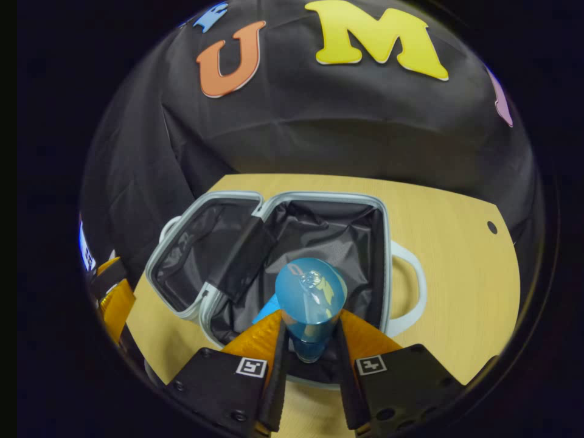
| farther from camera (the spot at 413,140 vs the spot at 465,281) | The spot at 413,140 |
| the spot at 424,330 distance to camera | 0.198 m |
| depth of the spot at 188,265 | 0.358 m |
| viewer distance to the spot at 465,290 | 0.214 m |
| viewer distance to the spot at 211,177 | 0.879 m |
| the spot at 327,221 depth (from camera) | 0.406 m |
